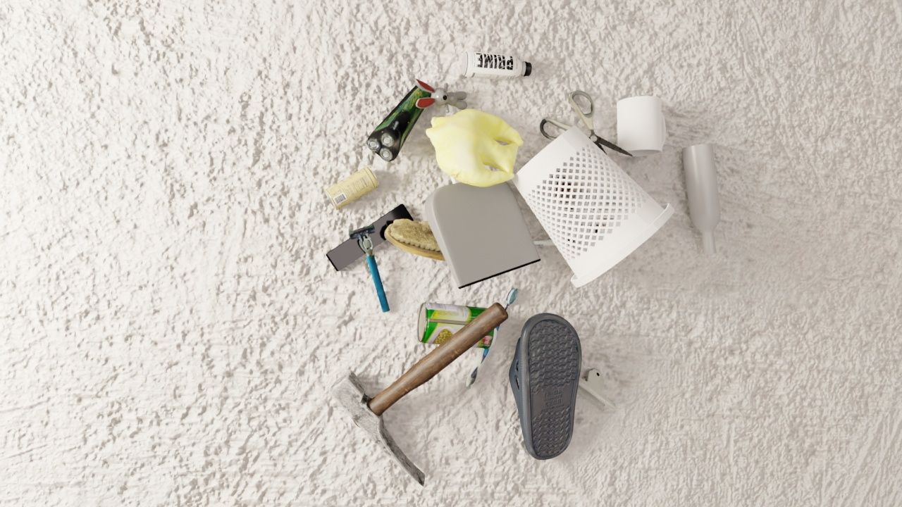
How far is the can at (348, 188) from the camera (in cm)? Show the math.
Edge pixels: (330, 200), (375, 175)
True size parallel to the image plane: about 8.1 cm
Size in the image = sqrt((375 - 330)^2 + (200 - 175)^2) = 51 px
Focal length: about 650 px
Distance from the camera = focal length * true size / size in the image = 650 * 8.1 / 51 = 103.2 cm
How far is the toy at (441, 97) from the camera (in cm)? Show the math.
Edge pixels: (416, 101), (467, 106)
True size parallel to the image plane: about 8.3 cm
Size in the image = sqrt((467 - 416)^2 + (106 - 101)^2) = 51 px
Distance from the camera = focal length * true size / size in the image = 650 * 8.3 / 51 = 105.8 cm
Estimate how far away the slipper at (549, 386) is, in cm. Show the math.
Edge pixels: (552, 314), (534, 457)
True size parallel to the image plane: about 24.3 cm
Size in the image = sqrt((552 - 534)^2 + (457 - 314)^2) = 144 px
Distance from the camera = focal length * true size / size in the image = 650 * 24.3 / 144 = 109.7 cm
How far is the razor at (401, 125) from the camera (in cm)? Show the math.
Edge pixels: (428, 84), (377, 154)
True size parallel to the image plane: about 13.9 cm
Size in the image = sqrt((428 - 377)^2 + (154 - 84)^2) = 87 px
Distance from the camera = focal length * true size / size in the image = 650 * 13.9 / 87 = 103.9 cm
